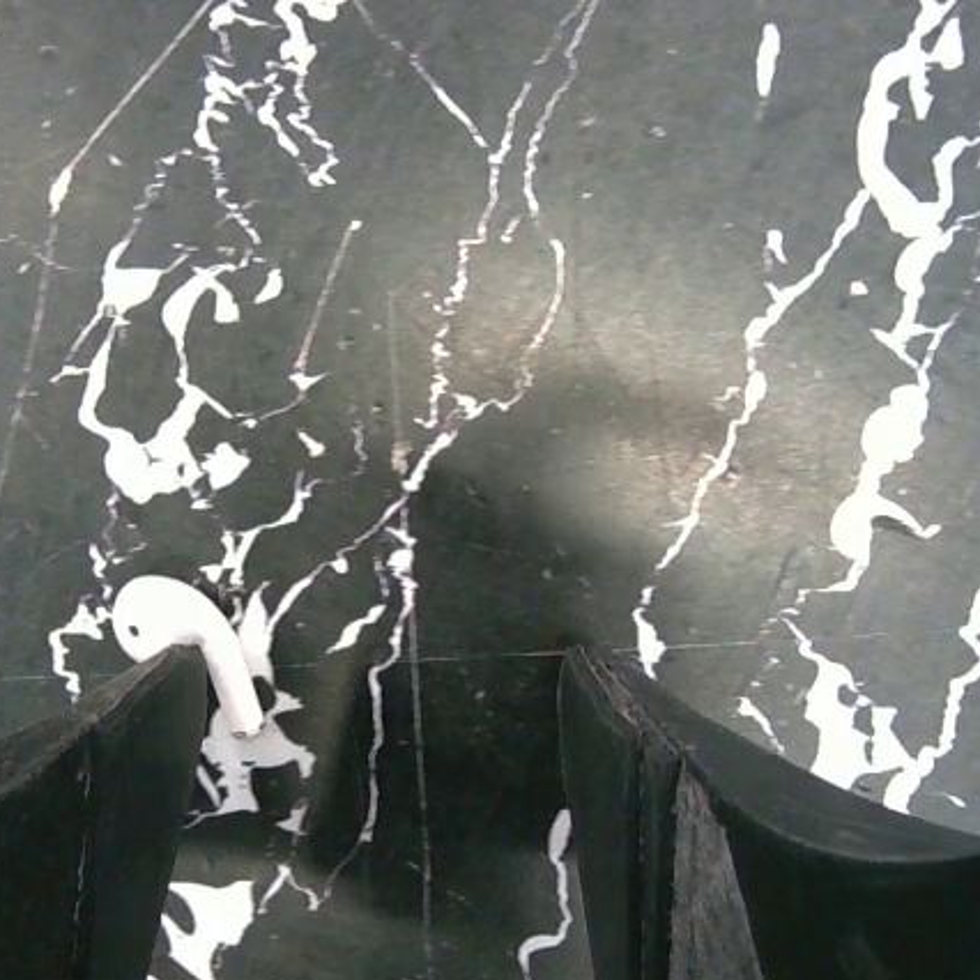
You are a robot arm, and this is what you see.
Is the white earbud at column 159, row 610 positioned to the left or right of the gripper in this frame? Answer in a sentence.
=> Relative to the gripper, the white earbud at column 159, row 610 is on the left.
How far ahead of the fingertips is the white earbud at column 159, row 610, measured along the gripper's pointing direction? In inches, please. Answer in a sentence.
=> Looking down the gripper's axis, the fingertips are behind the white earbud at column 159, row 610 by 0.5 inches.
